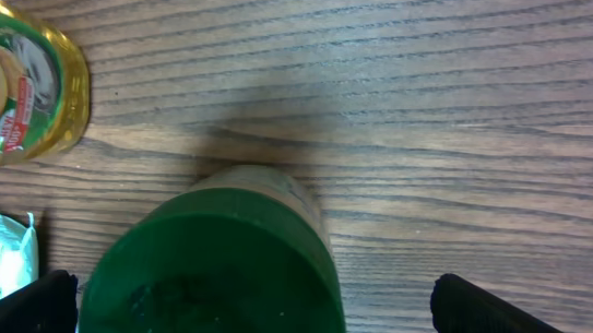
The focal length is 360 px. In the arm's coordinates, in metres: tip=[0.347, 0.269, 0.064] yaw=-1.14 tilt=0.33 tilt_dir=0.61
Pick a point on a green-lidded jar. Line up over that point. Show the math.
Green-lidded jar: pixel (214, 284)
Where the gripper would land: (262, 291)
Error right in the image ≈ -0.011 m
Error up in the image ≈ 0.008 m
Image right, in the arm's axes = (cos(yaw), sin(yaw)) = (cos(-1.14), sin(-1.14)) = (0.418, -0.909)
Image up, in the arm's axes = (-sin(yaw), cos(yaw)) = (0.909, 0.418)
Move = error right * image right + error up * image up = -0.011 * (0.418, -0.909) + 0.008 * (0.909, 0.418) = (0.003, 0.013) m
New position = tip + move = (0.347, 0.269) + (0.003, 0.013) = (0.350, 0.282) m
Distance to move = sqrt(0.003^2 + 0.013^2) = 0.013 m
Lined up before moving (within 0.02 m)? 0.013 < 0.02, so yes
